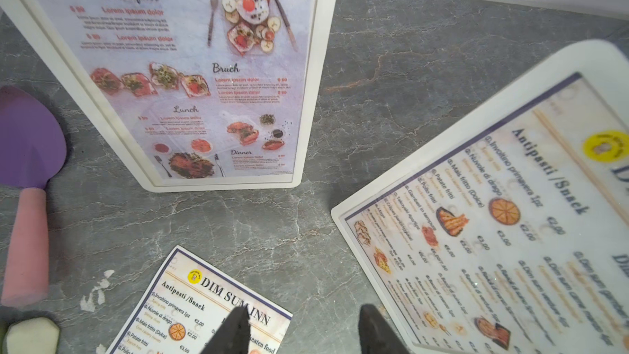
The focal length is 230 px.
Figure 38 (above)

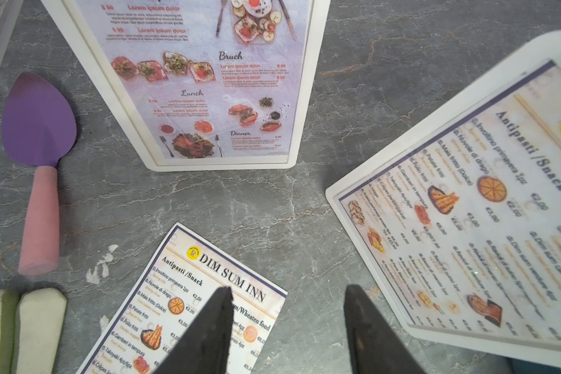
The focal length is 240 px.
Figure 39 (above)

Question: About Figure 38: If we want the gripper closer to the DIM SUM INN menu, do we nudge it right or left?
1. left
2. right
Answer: 1

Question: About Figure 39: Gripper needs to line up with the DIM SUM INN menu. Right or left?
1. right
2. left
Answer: 2

